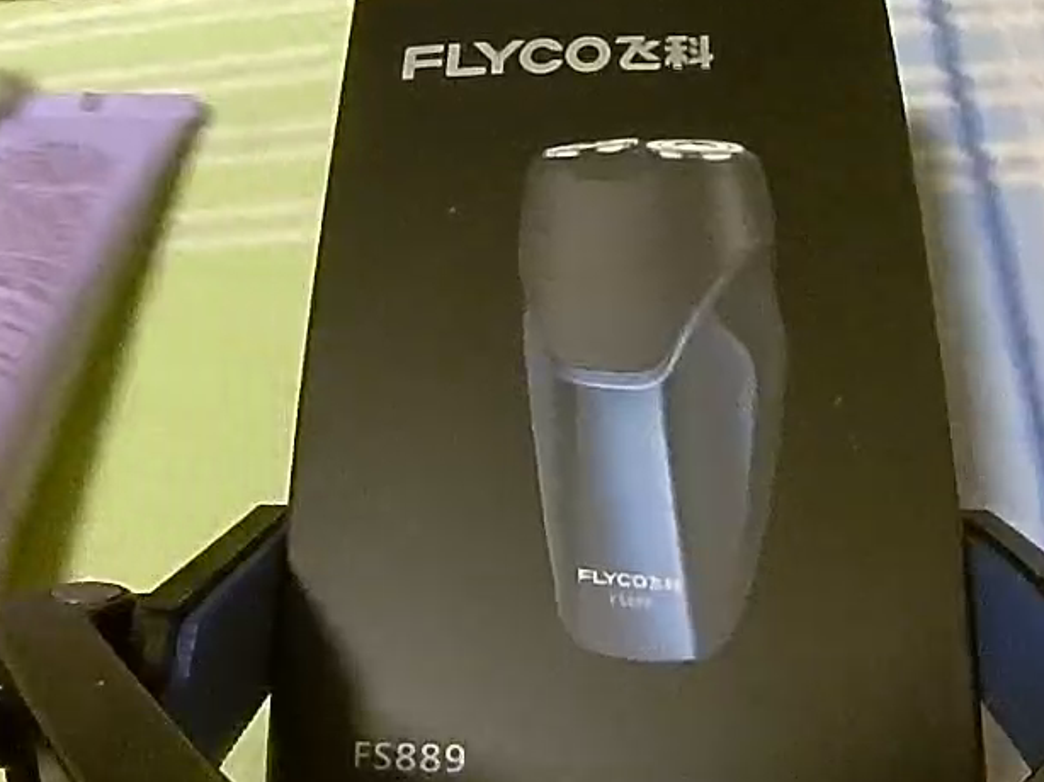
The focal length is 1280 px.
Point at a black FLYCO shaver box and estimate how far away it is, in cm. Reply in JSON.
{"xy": [631, 590], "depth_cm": 11.7}
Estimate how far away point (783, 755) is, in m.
0.11
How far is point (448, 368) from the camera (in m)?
0.13
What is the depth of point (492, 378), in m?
0.13
